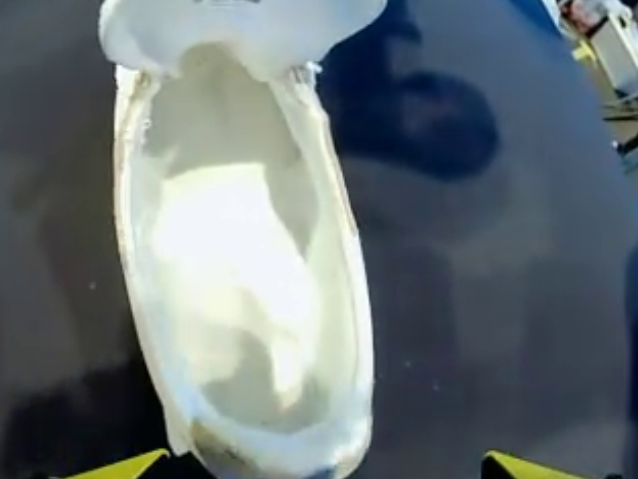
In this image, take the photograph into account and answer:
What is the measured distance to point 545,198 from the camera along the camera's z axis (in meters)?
0.309

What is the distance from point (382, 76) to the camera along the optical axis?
0.301 meters

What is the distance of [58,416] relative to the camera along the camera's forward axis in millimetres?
181

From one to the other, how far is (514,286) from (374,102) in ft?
0.526

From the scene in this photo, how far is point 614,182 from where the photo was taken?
348mm

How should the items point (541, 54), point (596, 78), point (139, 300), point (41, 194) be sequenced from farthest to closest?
point (596, 78), point (541, 54), point (41, 194), point (139, 300)

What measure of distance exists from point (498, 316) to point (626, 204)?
0.218 metres

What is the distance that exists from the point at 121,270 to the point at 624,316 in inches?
15.09

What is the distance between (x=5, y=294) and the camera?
0.192 meters

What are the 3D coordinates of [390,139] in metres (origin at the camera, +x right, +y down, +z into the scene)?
(0.047, -0.068, 0.284)

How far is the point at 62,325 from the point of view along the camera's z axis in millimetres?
197

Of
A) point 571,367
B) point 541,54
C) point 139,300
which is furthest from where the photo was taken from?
point 541,54

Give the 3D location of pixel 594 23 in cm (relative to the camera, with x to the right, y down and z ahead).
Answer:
(147.4, -124.9, 179.9)

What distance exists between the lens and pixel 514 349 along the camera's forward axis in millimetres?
260

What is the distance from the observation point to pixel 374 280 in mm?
249

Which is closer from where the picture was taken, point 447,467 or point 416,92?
point 447,467

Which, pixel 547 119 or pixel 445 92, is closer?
pixel 445 92

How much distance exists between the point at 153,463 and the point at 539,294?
27.7 centimetres

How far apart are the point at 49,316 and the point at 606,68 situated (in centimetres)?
252.2

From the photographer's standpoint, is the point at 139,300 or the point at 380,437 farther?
the point at 380,437

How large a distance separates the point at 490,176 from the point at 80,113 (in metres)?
0.284

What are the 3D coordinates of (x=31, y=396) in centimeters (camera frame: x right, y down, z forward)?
(-15.4, 7.7, 18.0)

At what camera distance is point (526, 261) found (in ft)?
0.933
